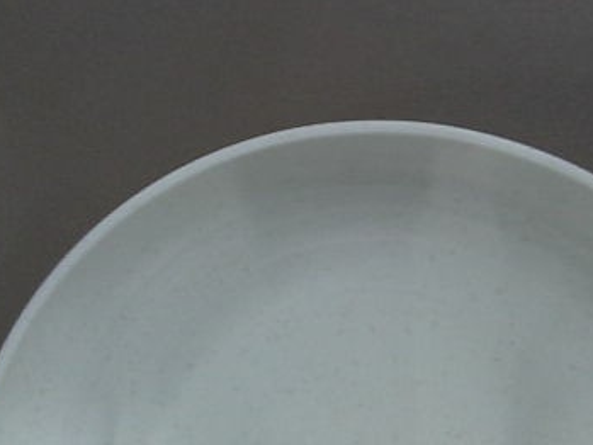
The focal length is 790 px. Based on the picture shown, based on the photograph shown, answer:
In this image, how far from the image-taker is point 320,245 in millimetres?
198

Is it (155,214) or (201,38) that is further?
(201,38)

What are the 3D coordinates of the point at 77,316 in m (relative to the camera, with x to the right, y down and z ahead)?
(-0.053, 0.023, 0.192)

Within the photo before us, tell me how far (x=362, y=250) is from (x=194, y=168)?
0.047m

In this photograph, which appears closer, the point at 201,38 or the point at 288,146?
the point at 288,146

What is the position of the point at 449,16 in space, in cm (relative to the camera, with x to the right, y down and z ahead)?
(3.9, -5.3, 19.8)

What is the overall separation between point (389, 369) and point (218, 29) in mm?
99

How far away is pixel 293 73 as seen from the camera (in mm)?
205

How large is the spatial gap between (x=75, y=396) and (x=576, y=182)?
132 mm

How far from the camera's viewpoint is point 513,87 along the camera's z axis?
0.640 feet

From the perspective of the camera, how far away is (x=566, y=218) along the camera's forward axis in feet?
0.588

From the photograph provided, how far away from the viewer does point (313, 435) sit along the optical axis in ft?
0.655

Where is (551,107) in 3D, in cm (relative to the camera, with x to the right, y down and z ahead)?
(6.4, -2.9, 19.4)

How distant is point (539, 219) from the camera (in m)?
0.183

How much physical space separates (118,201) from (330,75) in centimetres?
6.6

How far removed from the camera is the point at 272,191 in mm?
192

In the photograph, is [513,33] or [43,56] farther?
[43,56]

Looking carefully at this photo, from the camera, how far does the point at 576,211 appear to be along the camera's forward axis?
0.578 feet

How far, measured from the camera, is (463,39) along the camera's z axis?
197 millimetres

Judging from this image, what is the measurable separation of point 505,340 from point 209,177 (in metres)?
0.082

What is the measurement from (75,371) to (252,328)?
4.5 cm
